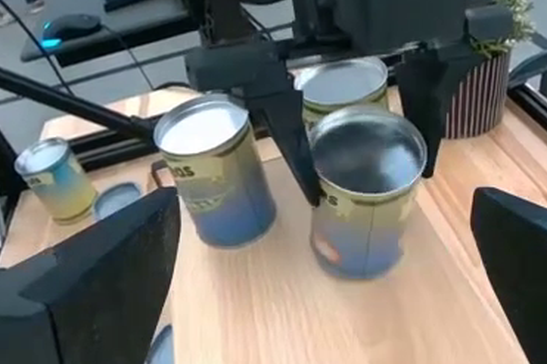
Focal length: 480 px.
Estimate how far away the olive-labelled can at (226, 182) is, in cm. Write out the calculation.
Physical span ~ 11.5 cm
Edges: (188, 101), (253, 238)
Apparent span = sqrt((253 - 188)**2 + (238 - 101)**2) = 152 px
Distance = focal length * physical span / apparent span = 480 * 11.5 / 152 = 36.3 cm
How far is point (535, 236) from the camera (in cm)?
8.3
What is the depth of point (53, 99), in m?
0.648
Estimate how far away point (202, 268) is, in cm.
35.5
